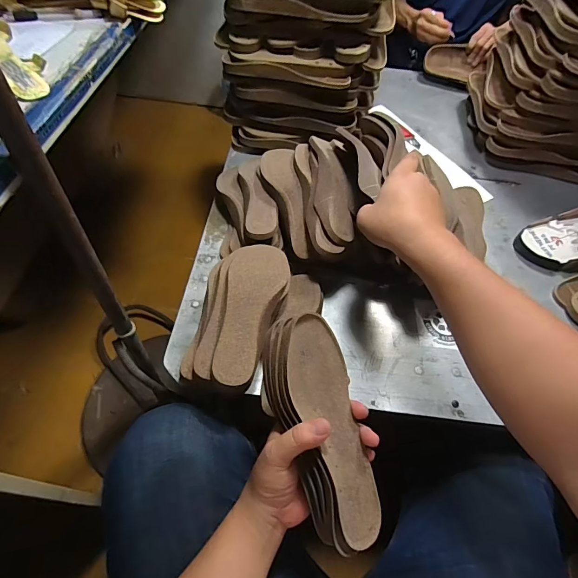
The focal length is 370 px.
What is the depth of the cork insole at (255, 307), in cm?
52.6
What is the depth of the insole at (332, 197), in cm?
60.7
